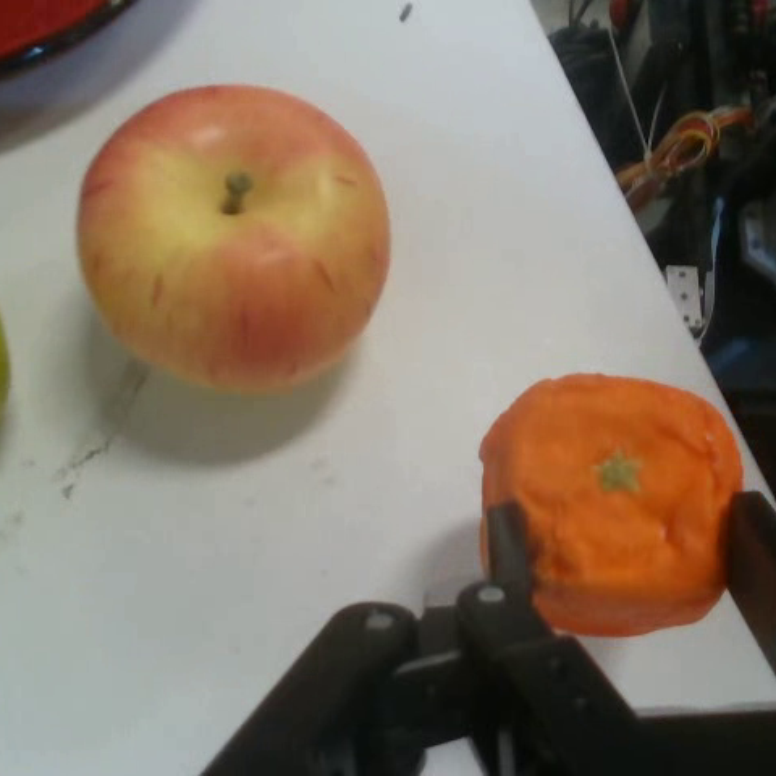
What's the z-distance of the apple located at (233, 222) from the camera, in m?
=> 0.226 m.
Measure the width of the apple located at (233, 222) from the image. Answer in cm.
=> 7.3 cm.
